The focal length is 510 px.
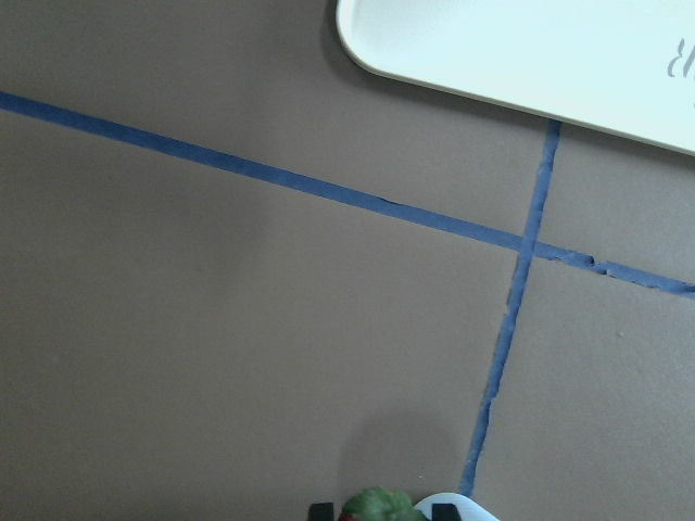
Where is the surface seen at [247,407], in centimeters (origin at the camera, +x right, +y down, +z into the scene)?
(-6.1, 8.7, 30.4)

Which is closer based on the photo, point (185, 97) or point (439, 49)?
point (185, 97)

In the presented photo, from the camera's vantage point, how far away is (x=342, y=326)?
31.3 centimetres

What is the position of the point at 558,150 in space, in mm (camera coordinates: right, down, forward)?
(140, -76, 337)

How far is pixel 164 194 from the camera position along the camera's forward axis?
0.30m

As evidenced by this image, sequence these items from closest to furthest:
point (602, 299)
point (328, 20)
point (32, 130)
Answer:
point (32, 130) < point (328, 20) < point (602, 299)

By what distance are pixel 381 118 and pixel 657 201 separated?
20.0 cm

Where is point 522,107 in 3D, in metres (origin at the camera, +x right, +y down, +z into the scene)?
(0.113, -0.100, 0.326)

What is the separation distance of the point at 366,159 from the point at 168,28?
14.1cm

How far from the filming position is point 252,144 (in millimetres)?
307

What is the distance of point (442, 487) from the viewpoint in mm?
320

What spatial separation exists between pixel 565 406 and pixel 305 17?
301 mm

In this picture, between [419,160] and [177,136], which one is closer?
[177,136]

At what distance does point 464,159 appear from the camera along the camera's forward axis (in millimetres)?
327

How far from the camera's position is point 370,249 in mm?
317

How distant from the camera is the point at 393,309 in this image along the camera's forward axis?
12.53 inches

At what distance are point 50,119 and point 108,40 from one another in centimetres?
5.7

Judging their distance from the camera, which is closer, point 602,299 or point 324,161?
point 324,161

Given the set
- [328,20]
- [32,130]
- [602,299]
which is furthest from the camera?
[602,299]

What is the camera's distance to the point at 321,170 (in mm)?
313

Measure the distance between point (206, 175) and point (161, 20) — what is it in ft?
0.32

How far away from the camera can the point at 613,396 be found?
1.114ft

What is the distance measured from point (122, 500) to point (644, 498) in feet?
1.11
